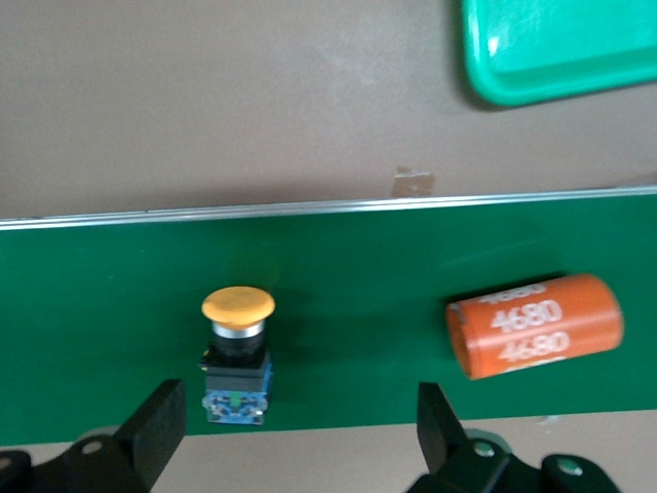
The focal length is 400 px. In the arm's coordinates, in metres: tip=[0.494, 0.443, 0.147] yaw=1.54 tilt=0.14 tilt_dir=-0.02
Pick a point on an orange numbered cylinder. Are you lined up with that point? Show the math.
Orange numbered cylinder: pixel (533, 325)
Going straight down, the gripper lands at: (311, 313)
Error right in the picture ≈ 0.124 m
Error up in the picture ≈ 0.002 m
Picture right, in the arm's axes = (cos(yaw), sin(yaw)) = (cos(1.54), sin(1.54)) = (0.031, 1.000)
Picture up, in the arm's axes = (-sin(yaw), cos(yaw)) = (-1.000, 0.031)
Move = error right × picture right + error up × picture up = 0.124 × (0.031, 1.000) + 0.002 × (-1.000, 0.031) = (0.002, 0.124) m
Goal = tip + move = (0.494, 0.443) + (0.002, 0.124) = (0.496, 0.567) m
Length of the move = √(0.002² + 0.124²) = 0.124 m
Lined up (within 0.02 m)? 0.124 ≥ 0.02, so no
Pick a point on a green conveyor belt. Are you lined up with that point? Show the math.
Green conveyor belt: pixel (358, 298)
Going straight down, the gripper lands at: (311, 313)
Error right in the picture ≈ 0.029 m
Error up in the picture ≈ 0.009 m
Picture right, in the arm's axes = (cos(yaw), sin(yaw)) = (cos(1.54), sin(1.54)) = (0.031, 1.000)
Picture up, in the arm's axes = (-sin(yaw), cos(yaw)) = (-1.000, 0.031)
Move = error right × picture right + error up × picture up = 0.029 × (0.031, 1.000) + 0.009 × (-1.000, 0.031) = (-0.008, 0.029) m
Goal = tip + move = (0.494, 0.443) + (-0.008, 0.029) = (0.486, 0.472) m
Length of the move = √((-0.008)² + 0.029²) = 0.030 m
Lined up (within 0.02 m)? 0.030 ≥ 0.02, so no
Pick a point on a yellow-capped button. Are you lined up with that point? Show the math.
Yellow-capped button: pixel (238, 350)
Going straight down, the gripper lands at: (311, 313)
Error right in the picture ≈ -0.041 m
Error up in the picture ≈ -0.013 m
Picture right, in the arm's axes = (cos(yaw), sin(yaw)) = (cos(1.54), sin(1.54)) = (0.031, 1.000)
Picture up, in the arm's axes = (-sin(yaw), cos(yaw)) = (-1.000, 0.031)
Move = error right × picture right + error up × picture up = -0.041 × (0.031, 1.000) + (-0.013) × (-1.000, 0.031) = (0.012, -0.041) m
Goal = tip + move = (0.494, 0.443) + (0.012, -0.041) = (0.506, 0.402) m
Length of the move = √(0.012² + (-0.041)²) = 0.043 m
Lined up (within 0.02 m)? 0.043 ≥ 0.02, so no
